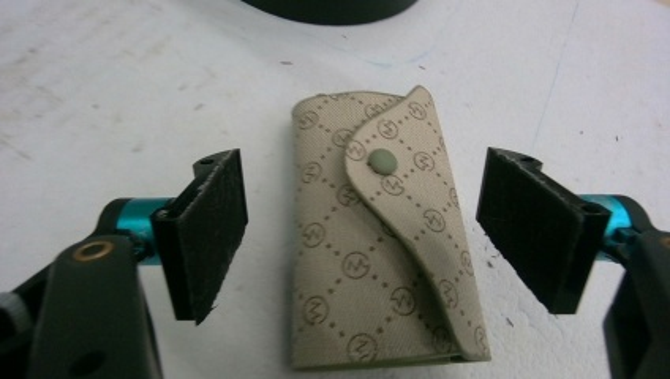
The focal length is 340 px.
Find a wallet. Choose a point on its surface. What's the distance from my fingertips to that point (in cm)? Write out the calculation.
Where the fingertips would meet: pixel (361, 215), depth ~ 11.2 cm
Wallet: pixel (387, 310), depth ~ 11.3 cm
Forward = object depth - fingertip depth = 11.3 - 11.2 = 0.1 cm
Right of the fingertips ~ 0.9 cm
Down from the fingertips ~ 3.1 cm
Total distance = sqrt(forward**2 + right**2 + down**2) = sqrt(0.1**2 + 0.9**2 + 3.1**2) = 3.2 cm
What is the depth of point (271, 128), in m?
0.161
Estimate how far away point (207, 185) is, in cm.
8.4
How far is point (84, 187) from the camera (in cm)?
13.3
